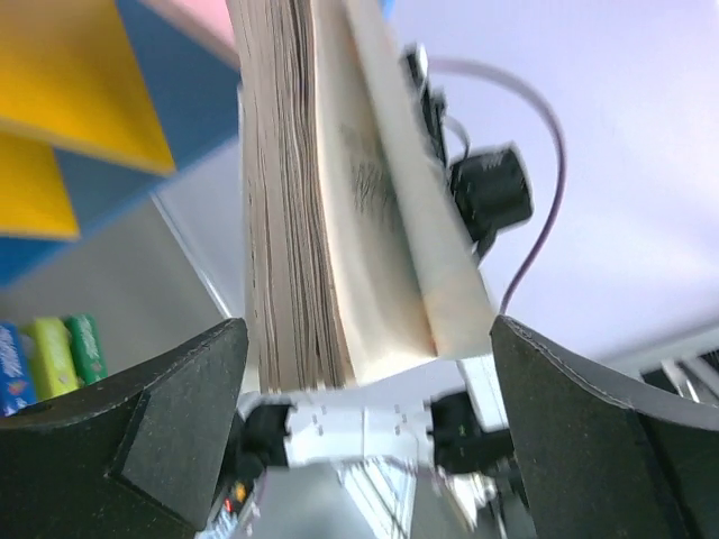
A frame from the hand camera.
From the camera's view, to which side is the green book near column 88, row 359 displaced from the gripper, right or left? left
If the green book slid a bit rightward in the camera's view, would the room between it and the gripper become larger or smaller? smaller
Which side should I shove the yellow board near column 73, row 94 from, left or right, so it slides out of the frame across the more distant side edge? left
